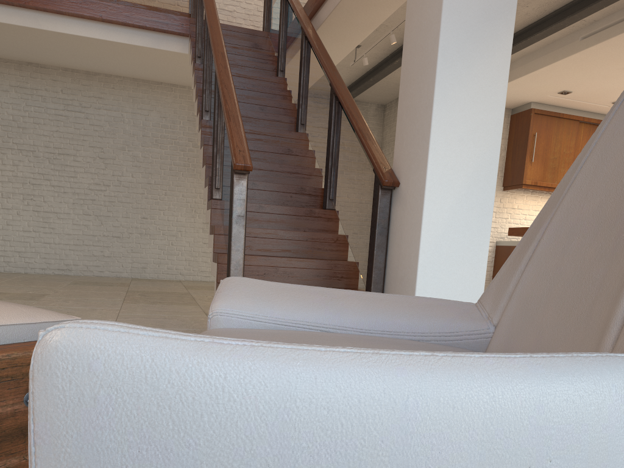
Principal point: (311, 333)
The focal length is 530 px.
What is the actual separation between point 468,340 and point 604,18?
572 cm

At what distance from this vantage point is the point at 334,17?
520 cm

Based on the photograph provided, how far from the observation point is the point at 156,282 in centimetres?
757

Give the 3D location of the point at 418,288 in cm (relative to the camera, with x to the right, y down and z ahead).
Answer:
(60, -25, 299)

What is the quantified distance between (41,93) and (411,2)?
618 centimetres

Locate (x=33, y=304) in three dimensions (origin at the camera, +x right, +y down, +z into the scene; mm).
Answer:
(-2317, -234, 4425)

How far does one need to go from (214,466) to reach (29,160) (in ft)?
27.4

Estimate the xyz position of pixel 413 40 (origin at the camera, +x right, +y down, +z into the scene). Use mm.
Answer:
(583, -1682, 3054)

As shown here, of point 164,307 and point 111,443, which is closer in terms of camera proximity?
point 111,443

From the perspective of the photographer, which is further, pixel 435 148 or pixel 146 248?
pixel 146 248

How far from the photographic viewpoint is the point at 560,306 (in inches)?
36.4

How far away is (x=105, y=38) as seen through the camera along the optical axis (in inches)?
244

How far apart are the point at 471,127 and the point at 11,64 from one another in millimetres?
6962

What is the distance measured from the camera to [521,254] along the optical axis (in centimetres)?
113

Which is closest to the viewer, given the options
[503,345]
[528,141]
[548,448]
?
[548,448]

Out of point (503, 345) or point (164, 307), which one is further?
point (164, 307)

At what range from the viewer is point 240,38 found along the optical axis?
21.4ft

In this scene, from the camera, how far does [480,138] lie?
9.66 feet

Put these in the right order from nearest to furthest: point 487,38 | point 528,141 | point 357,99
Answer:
point 487,38
point 528,141
point 357,99

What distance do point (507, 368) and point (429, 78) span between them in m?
2.81

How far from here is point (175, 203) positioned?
8062 mm

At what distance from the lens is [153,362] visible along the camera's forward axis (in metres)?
0.42

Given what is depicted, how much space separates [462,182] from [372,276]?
763 mm
